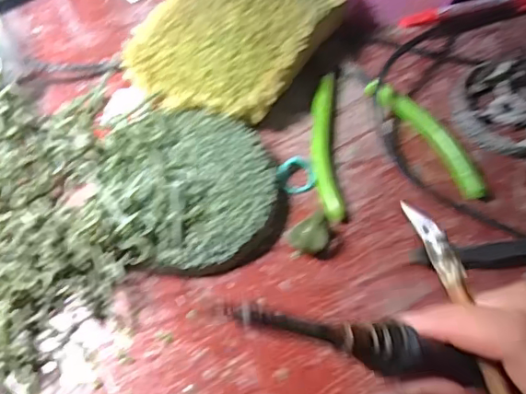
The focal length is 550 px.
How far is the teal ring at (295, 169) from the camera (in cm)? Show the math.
Opposite edges: (295, 155), (295, 195)
True size ≈ 2.5 cm
Size in pixels = 195 - 155 = 40 px
Depth = focal length · true size / size in pixels = 550 · 2.5 / 40 = 34.4 cm
